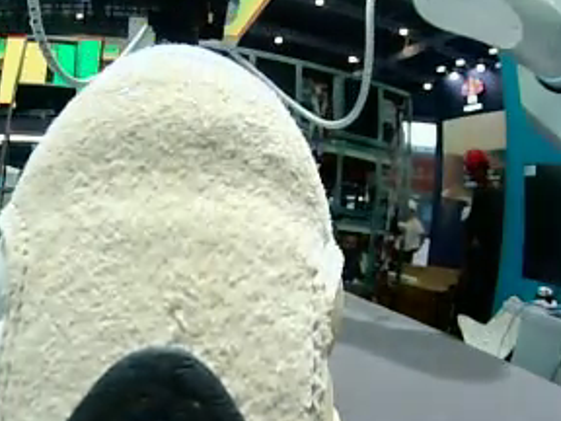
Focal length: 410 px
Say the depth of the spot at column 26, row 88. Reply in plain English.
Depth: 2.03 meters.
How far is the spot at column 421, row 153 from me, looking through this camera? Reply in plain English.
The camera is 5.05 meters from the spot at column 421, row 153.
Quick one: depth of the spot at column 184, row 246? Reply in plain English.
Looks like 0.07 meters.
Could you work out the distance between the spot at column 423, row 47 and the spot at column 464, row 45? Reply in plain English.
The distance is about 0.59 meters.
Need depth of the spot at column 466, row 55 from the camera. Reply in plain English.
It's 4.88 meters away.
How far is the spot at column 423, row 47 from where the picture was taken? Reply in plain English.
Approximately 5.06 meters.
Tell me which of the spot at column 464, row 45 and the spot at column 203, row 162 is more distant from the lens. Reply in plain English.
The spot at column 464, row 45 is further away.
Please estimate how far the spot at column 26, row 88 lies from the spot at column 421, row 153. Reply in plain English.
approx 4.43 meters
